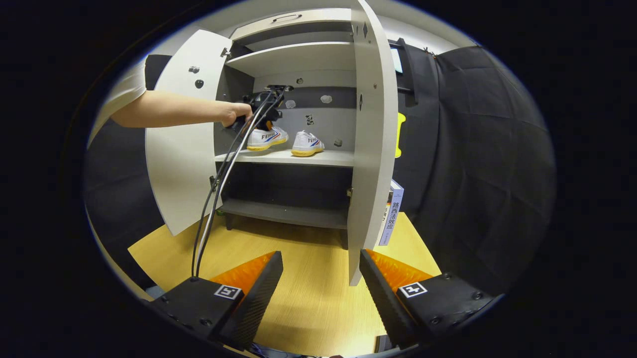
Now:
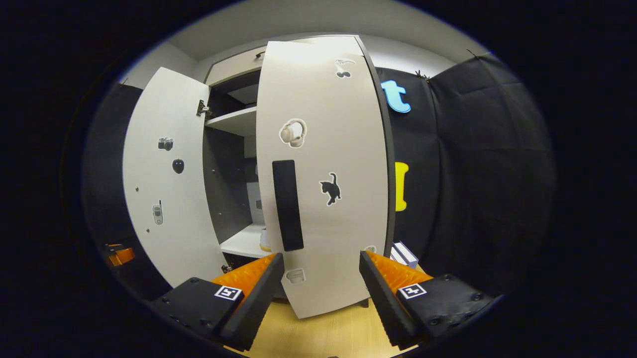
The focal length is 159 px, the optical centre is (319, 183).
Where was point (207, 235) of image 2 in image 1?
[206, 142]
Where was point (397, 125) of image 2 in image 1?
[400, 83]
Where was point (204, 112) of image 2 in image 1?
[226, 55]
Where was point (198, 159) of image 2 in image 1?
[215, 82]
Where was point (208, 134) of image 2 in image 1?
[226, 69]
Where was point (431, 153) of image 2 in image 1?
[431, 112]
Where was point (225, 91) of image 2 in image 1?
[243, 44]
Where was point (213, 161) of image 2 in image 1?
[226, 88]
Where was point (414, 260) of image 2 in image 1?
[399, 191]
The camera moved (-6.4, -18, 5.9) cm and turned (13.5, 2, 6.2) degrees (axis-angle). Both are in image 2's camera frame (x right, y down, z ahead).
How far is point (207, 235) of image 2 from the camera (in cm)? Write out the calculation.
Match in image 1: (206, 142)
Lens distortion: too large to triangulate
Depth by eye: about 34.8 cm
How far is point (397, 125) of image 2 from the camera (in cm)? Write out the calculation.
Match in image 1: (400, 83)
Lens distortion: too large to triangulate
Depth by eye: about 74.7 cm
